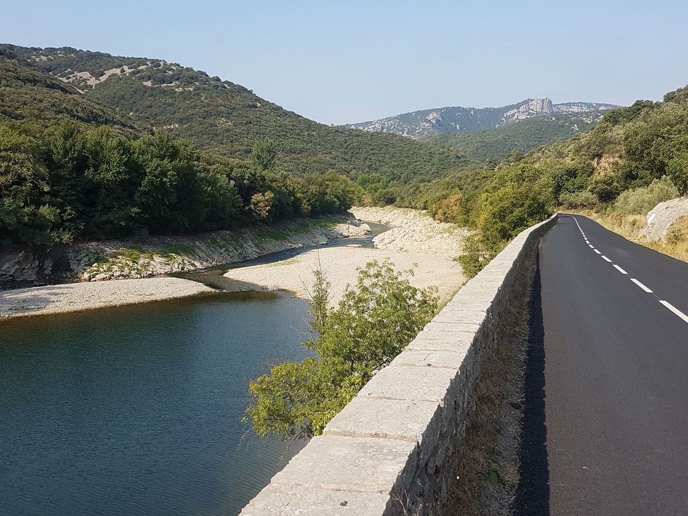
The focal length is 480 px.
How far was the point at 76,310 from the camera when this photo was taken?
29.1 meters

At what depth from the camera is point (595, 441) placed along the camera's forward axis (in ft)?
14.5

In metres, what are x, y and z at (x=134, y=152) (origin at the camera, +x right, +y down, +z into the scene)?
(-18.23, -9.27, 44.41)

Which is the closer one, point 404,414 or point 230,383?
point 404,414

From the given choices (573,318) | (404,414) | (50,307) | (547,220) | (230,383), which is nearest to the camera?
(404,414)

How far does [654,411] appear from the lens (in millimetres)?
4926

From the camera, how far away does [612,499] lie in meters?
3.51

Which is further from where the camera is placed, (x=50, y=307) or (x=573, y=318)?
(x=50, y=307)

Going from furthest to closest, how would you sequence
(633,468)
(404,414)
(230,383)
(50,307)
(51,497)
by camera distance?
1. (50,307)
2. (230,383)
3. (51,497)
4. (633,468)
5. (404,414)

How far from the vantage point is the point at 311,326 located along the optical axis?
16.1 metres

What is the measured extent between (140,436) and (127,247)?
3259 cm

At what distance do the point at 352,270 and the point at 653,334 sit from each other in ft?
109

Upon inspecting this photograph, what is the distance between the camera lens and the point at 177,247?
4652 centimetres

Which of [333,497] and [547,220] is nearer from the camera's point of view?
[333,497]

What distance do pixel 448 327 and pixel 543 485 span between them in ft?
6.89

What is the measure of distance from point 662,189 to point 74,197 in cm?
4671

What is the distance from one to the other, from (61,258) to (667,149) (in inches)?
2199

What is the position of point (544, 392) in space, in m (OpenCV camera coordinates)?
(2.44, 1.63, 5.68)

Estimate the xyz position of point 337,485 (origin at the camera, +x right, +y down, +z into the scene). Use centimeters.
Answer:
(-3, 115, 245)

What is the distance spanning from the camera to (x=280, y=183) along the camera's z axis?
72.5 m

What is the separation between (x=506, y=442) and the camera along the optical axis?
454 centimetres

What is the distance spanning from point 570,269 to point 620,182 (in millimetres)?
53391

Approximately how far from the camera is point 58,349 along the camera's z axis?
71.7ft
